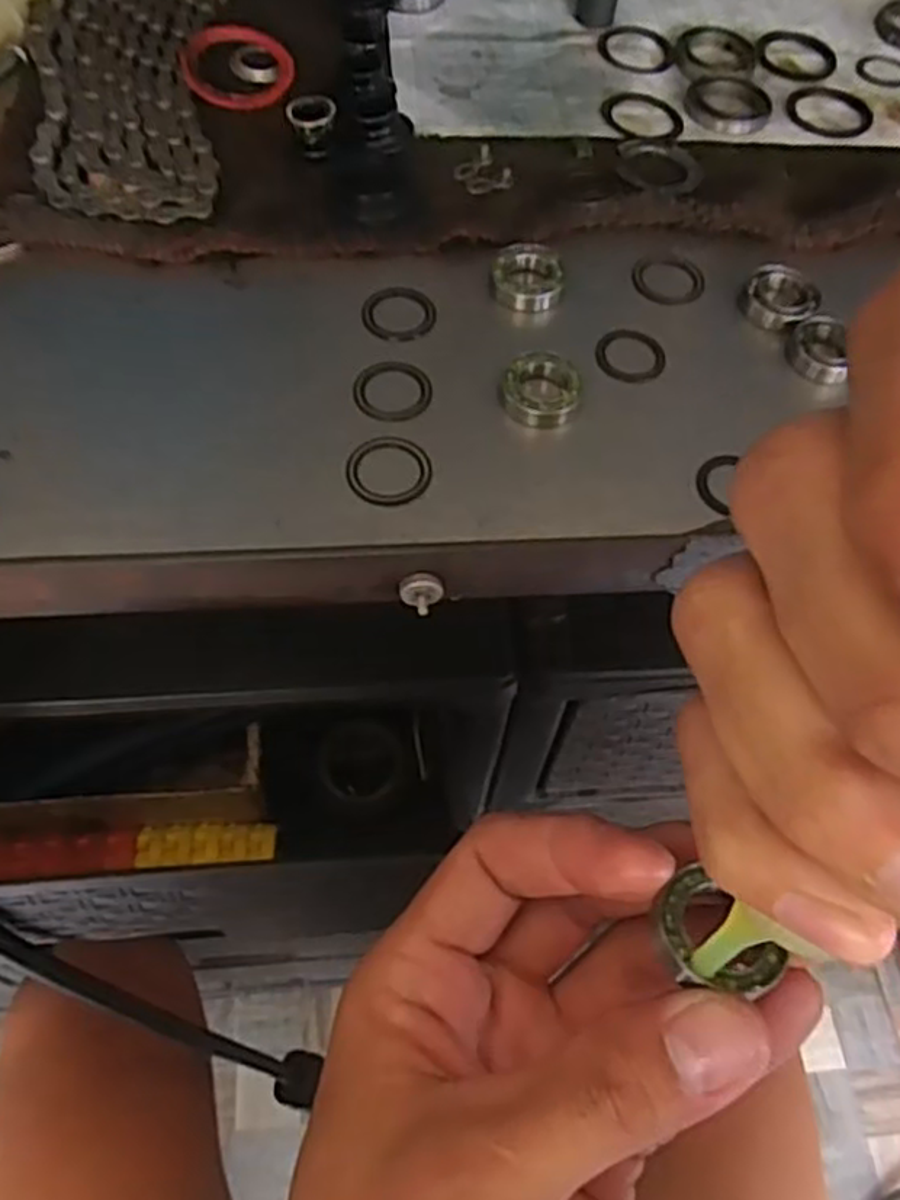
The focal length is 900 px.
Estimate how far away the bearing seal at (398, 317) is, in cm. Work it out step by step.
Endpoints: (361, 314), (437, 314)
Actual size: about 2.6 cm
Apparent size = 437 - 361 = 76 px
Depth = focal length * actual size / apparent size = 900 * 2.6 / 76 = 30.8 cm
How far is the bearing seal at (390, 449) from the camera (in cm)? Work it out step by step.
Endpoints: (344, 472), (433, 472)
Actual size: about 2.7 cm
Apparent size = 433 - 344 = 89 px
Depth = focal length * actual size / apparent size = 900 * 2.7 / 89 = 27.3 cm
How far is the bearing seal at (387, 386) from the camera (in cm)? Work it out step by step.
Endpoints: (351, 391), (432, 391)
Actual size: about 2.6 cm
Apparent size = 432 - 351 = 81 px
Depth = focal length * actual size / apparent size = 900 * 2.6 / 81 = 28.9 cm
